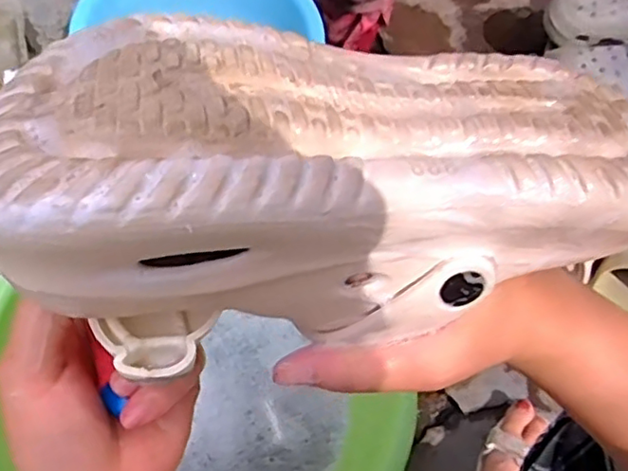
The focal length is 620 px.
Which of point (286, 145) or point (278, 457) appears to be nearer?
point (286, 145)

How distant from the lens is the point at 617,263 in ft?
2.853

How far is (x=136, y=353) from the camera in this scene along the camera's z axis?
0.203 m

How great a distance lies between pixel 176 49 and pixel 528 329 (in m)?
0.171

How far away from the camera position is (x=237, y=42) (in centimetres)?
21.1

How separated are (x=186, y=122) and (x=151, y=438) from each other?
0.134m

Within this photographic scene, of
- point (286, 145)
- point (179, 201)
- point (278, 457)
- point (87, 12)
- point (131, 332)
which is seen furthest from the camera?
point (87, 12)

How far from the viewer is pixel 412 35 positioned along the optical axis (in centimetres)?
112.6

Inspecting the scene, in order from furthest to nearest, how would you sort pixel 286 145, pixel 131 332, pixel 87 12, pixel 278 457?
pixel 87 12 → pixel 278 457 → pixel 131 332 → pixel 286 145

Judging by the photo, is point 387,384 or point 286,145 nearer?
point 286,145

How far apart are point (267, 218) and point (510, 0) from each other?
4.080ft

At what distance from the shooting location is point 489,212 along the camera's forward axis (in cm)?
19.3

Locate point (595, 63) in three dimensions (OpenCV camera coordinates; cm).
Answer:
(42.6, -26.2, 101.3)

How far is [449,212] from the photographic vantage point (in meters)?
0.191

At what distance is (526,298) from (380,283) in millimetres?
74

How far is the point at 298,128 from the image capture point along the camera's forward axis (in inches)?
7.21

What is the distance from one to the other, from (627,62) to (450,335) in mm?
937

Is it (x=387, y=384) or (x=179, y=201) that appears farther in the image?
(x=387, y=384)

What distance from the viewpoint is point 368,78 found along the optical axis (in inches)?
8.71

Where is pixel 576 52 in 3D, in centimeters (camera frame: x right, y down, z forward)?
(40.1, -28.1, 102.2)

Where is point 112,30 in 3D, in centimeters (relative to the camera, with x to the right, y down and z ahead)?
(-6.8, -6.7, 20.4)

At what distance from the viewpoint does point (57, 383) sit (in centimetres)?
20.7

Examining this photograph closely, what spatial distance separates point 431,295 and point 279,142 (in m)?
0.075
